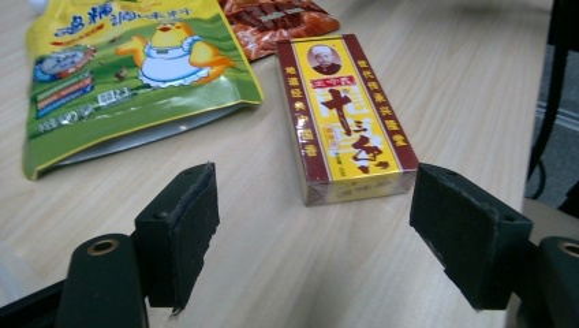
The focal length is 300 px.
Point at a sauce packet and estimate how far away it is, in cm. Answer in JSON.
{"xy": [144, 73], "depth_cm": 18.2}
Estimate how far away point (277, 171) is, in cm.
17.2
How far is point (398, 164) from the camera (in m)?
0.146
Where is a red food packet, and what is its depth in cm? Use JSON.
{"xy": [268, 22], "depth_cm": 24.5}
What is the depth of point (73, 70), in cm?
18.7
